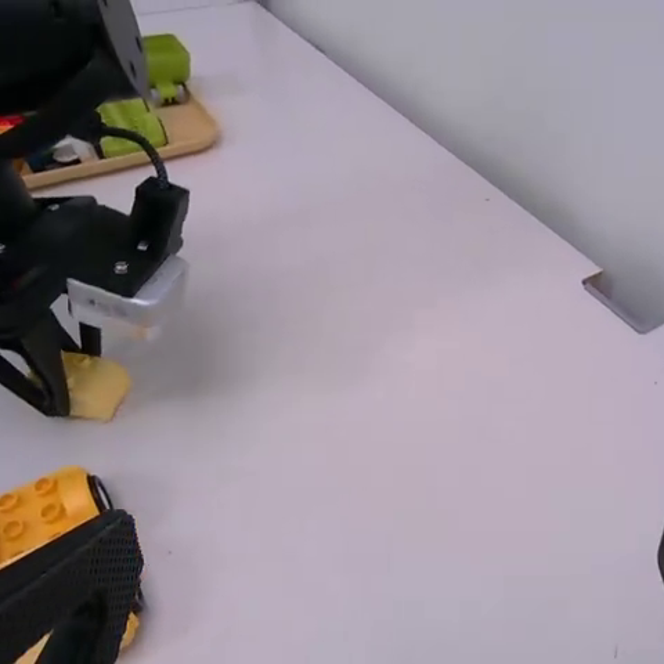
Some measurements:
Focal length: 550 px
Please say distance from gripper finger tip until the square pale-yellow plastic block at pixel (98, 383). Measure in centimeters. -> 27.8cm
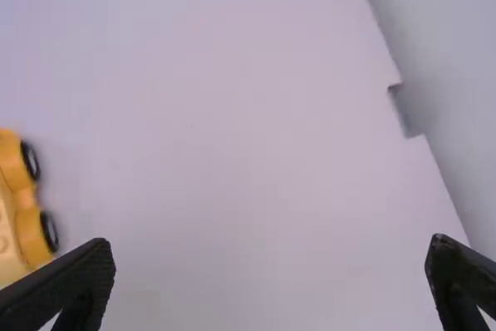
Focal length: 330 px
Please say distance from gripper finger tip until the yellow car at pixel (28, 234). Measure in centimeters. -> 16.8cm
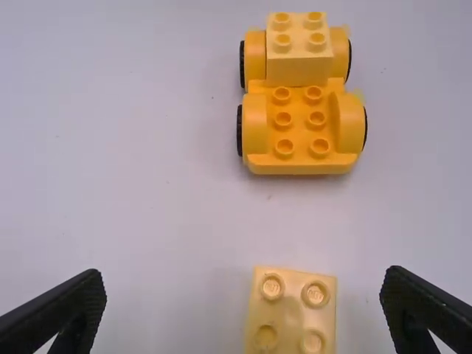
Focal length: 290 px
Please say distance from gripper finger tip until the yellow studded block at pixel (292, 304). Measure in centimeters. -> 2.4cm
